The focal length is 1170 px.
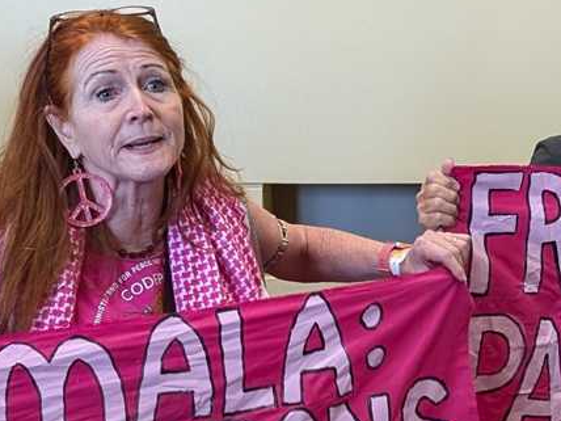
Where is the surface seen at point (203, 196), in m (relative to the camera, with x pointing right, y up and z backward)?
(-0.12, 0.02, -1.84)

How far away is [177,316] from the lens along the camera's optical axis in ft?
5.43

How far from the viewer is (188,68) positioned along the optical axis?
9.43 ft

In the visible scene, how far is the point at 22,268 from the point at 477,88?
63.1 inches

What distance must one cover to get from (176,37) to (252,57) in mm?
196

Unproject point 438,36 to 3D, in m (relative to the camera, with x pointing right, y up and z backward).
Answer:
(0.39, 0.44, -2.94)

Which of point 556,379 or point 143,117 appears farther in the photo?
point 556,379

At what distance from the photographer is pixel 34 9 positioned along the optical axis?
2.87 m

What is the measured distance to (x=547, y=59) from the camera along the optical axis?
2.98 meters

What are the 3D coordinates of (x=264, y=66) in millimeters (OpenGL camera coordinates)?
(-41, 360, -2919)

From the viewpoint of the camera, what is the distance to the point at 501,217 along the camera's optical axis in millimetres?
2209

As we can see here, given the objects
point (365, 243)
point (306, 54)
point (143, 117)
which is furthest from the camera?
point (306, 54)

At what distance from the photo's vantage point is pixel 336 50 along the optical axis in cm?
292

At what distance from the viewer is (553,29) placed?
2.97 m

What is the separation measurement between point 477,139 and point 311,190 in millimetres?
445

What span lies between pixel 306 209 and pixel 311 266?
1.05m

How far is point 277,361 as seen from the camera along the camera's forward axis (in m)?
1.71

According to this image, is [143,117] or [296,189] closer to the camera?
[143,117]

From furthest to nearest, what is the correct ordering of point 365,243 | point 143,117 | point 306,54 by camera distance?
point 306,54 → point 365,243 → point 143,117

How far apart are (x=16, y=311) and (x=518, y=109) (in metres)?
1.69

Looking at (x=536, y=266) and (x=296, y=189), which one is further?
(x=296, y=189)

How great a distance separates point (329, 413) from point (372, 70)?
1376 mm

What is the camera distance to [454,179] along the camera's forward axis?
7.13 feet
